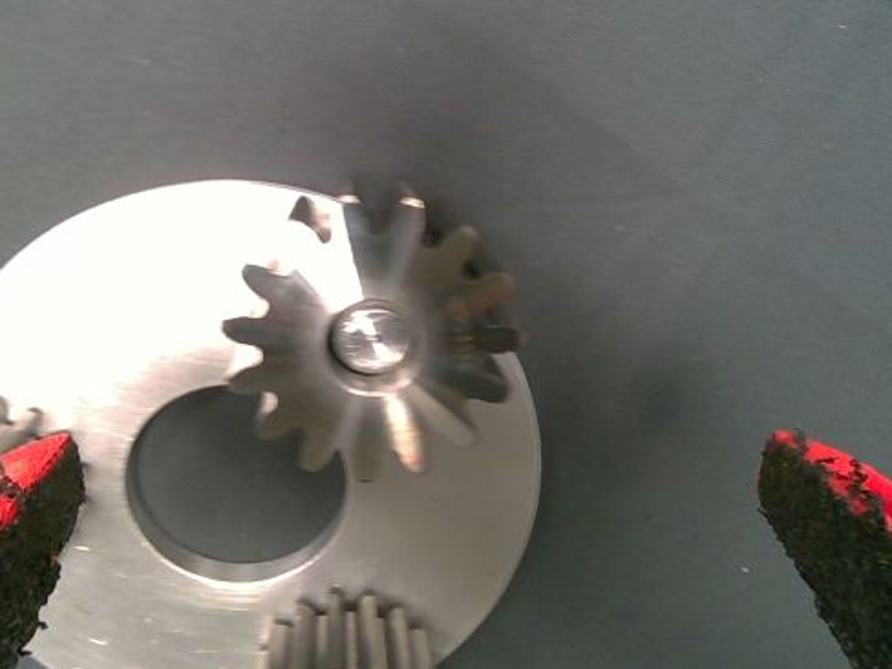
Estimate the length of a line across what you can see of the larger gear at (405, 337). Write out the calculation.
Physical size ≈ 4.6 cm
Endpoints: (231, 337), (518, 337)
Apparent size = 518 - 231 = 287 px
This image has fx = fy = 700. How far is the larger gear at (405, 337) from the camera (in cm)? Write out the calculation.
Distance from the camera = focal length · physical size / apparent size = 700 · 4.6 / 287 = 11.2 cm
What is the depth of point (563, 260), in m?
0.153
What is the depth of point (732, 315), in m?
0.158
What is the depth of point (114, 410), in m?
0.149
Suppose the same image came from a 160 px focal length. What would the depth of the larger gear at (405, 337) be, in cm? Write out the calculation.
Distance from the camera = focal length · physical size / apparent size = 160 · 4.6 / 287 = 2.6 cm
